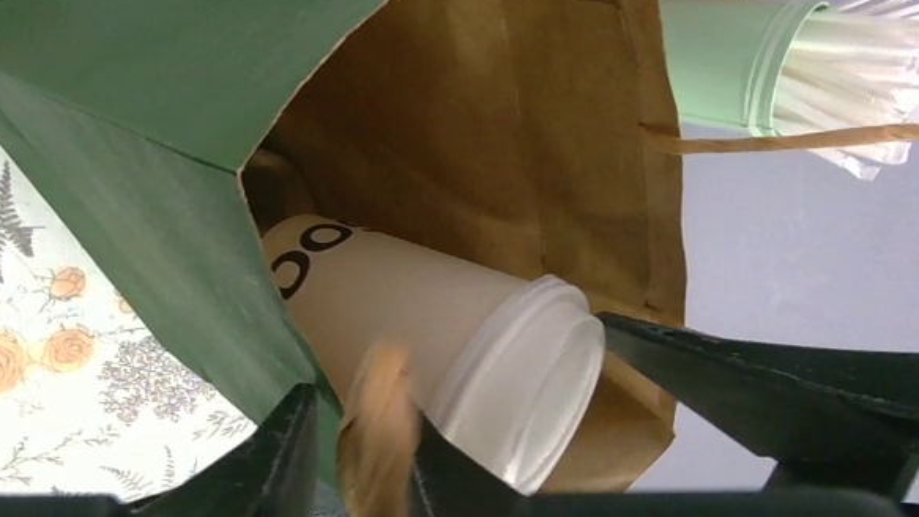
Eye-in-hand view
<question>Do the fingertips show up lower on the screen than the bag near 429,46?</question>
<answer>yes</answer>
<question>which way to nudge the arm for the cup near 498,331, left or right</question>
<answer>right</answer>
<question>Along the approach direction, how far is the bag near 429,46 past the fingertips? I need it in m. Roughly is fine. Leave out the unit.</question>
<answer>0.12</answer>
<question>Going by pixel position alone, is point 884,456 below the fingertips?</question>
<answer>yes</answer>
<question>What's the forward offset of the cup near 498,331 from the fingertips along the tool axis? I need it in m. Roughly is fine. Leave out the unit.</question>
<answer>0.03</answer>
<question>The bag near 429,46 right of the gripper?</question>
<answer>yes</answer>
